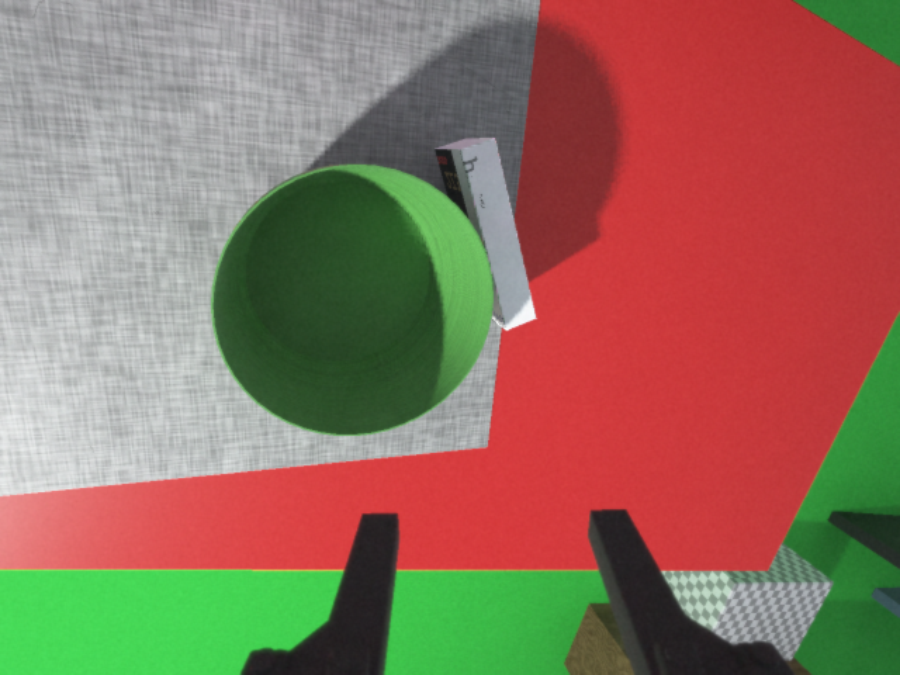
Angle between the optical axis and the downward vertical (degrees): 27
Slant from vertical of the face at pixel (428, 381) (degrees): 4
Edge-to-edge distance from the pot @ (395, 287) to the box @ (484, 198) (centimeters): 1.5
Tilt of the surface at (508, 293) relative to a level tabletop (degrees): 0
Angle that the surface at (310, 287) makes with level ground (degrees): 0
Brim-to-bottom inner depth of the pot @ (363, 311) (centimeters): 9.0
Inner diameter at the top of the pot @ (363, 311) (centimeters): 15.7
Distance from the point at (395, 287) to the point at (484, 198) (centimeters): 9.8
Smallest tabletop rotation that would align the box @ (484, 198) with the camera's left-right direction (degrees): 74
